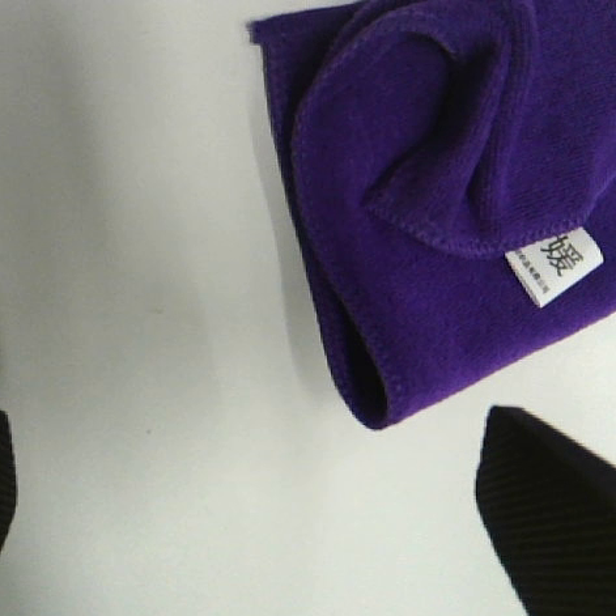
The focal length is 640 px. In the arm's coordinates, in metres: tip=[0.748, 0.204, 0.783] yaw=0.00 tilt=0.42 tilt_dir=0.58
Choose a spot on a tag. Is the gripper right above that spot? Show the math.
Tag: at (553, 262)
Spot straight below the gripper: (158, 362)
Error right in the picture ≈ 0.135 m
Error up in the picture ≈ 0.027 m
Picture right, in the arm's axes = (cos(yaw), sin(yaw)) = (cos(0.00), sin(0.00)) = (1.000, 0.000)
Picture up, in the arm's axes = (-sin(yaw), cos(yaw)) = (0.000, 1.000)
Move = error right * picture right + error up * picture up = 0.135 * (1.000, 0.000) + 0.027 * (0.000, 1.000) = (0.135, 0.027) m
Goal = tip + move = (0.748, 0.204) + (0.135, 0.027) = (0.883, 0.231) m
Length of the move = sqrt(0.135^2 + 0.027^2) = 0.138 m
Lined up (within 0.02 m)? 0.138 >= 0.02, so no
